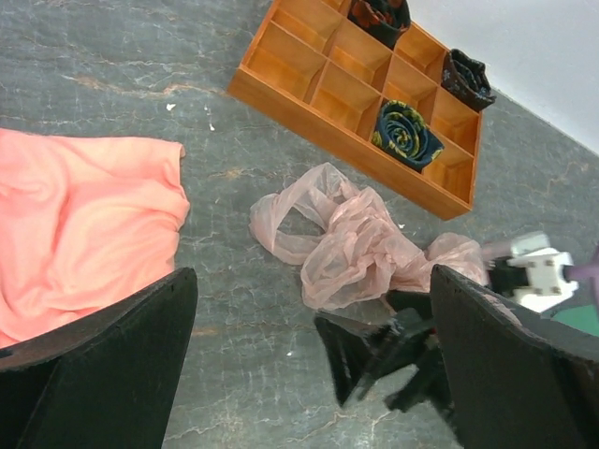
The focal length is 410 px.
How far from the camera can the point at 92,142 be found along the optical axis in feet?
1.242

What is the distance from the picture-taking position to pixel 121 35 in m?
0.436

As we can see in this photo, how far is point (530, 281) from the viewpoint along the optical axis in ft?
0.719

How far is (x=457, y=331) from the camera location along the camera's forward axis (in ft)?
0.387

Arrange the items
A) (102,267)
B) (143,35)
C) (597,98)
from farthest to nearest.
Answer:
(597,98) → (143,35) → (102,267)

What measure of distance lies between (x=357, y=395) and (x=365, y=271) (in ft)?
0.524

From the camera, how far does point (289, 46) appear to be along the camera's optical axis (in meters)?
0.490

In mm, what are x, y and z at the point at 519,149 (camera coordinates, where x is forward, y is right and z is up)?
(713, 400, 137)

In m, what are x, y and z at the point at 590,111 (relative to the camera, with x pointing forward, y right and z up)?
(0.773, 0.578, 0.224)

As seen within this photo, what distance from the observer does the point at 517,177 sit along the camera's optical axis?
68.2 cm

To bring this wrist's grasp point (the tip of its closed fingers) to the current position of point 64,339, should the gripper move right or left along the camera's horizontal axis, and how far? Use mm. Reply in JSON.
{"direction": "left", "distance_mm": 54}

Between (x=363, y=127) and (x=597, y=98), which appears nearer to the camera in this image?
(x=363, y=127)

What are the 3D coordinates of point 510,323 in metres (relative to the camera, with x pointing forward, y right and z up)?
(0.089, 0.048, -0.022)

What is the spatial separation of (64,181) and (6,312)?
11.1 centimetres

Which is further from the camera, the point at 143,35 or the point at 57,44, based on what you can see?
the point at 143,35

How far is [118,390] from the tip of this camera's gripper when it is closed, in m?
0.076

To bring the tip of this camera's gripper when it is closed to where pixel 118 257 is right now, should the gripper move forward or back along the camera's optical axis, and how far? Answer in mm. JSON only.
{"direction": "forward", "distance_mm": 189}

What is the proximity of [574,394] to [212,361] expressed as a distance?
352 mm

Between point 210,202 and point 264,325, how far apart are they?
138 millimetres

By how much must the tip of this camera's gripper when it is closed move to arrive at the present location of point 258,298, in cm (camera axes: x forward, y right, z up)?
(26.5, -4.6, -5.7)

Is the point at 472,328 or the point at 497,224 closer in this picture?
the point at 472,328

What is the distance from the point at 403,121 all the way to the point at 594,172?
0.568 meters

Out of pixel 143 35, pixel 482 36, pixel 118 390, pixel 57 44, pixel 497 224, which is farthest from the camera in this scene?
pixel 482 36

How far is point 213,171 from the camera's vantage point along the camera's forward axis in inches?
17.14

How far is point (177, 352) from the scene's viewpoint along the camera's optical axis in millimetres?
128

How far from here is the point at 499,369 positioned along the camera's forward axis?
0.296 feet

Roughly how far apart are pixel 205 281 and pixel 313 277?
110mm
